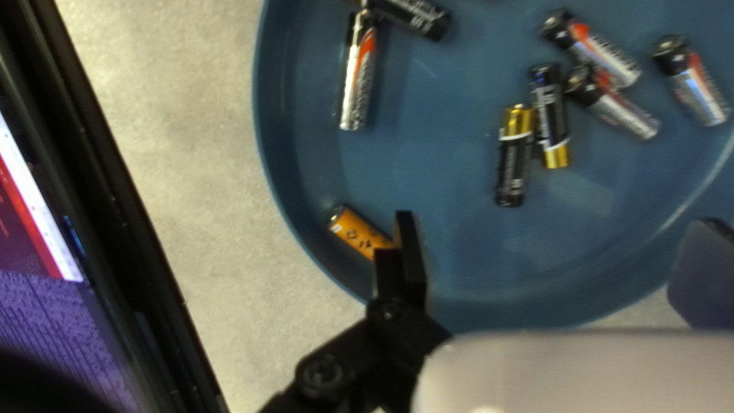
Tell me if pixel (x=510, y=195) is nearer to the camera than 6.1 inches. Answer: No
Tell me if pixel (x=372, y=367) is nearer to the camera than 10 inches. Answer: Yes
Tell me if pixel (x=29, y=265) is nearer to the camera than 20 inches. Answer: Yes
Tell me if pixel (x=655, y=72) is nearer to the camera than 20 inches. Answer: Yes
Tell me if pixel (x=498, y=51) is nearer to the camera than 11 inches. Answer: Yes
